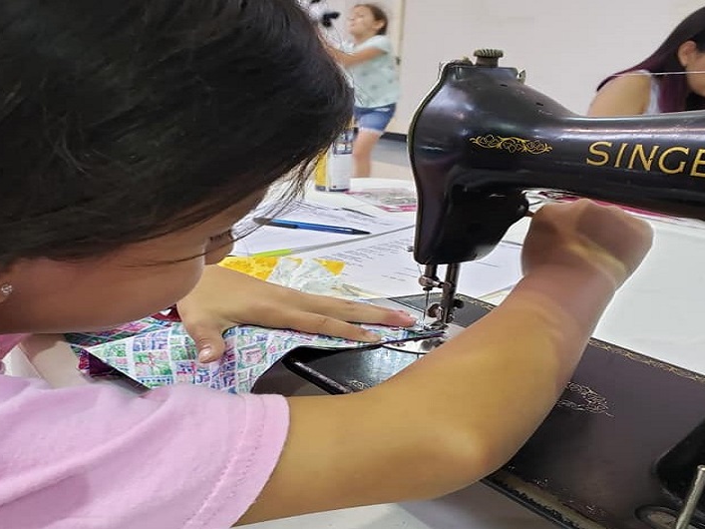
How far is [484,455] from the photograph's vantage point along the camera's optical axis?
450 mm

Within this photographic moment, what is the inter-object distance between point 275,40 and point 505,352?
280 millimetres

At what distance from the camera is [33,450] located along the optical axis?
1.12 feet

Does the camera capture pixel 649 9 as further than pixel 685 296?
Yes

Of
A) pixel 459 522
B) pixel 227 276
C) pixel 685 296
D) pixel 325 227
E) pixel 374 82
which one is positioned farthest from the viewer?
pixel 374 82

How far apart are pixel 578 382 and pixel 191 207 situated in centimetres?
39

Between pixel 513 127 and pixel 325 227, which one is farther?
pixel 325 227

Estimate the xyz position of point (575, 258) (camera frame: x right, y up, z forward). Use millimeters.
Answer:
(209, 6, 650)

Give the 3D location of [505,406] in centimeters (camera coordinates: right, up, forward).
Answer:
(11, -10, 48)

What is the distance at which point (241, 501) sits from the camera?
1.23ft

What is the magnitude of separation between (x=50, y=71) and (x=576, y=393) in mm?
466

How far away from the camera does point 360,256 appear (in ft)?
3.36

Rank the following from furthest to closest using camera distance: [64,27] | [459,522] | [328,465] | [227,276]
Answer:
[227,276], [459,522], [328,465], [64,27]

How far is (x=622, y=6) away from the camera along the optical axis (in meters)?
2.57

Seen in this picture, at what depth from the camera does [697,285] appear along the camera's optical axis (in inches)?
38.7

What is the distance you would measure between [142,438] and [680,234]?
1138mm

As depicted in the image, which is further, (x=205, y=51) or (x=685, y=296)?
(x=685, y=296)

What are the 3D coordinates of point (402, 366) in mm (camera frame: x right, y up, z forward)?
(45, -92, 620)

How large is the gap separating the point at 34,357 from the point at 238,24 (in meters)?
0.42

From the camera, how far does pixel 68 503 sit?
0.34 meters

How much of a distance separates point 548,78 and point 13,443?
9.31ft

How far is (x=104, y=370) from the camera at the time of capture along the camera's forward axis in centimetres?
60

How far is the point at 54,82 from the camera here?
31 centimetres
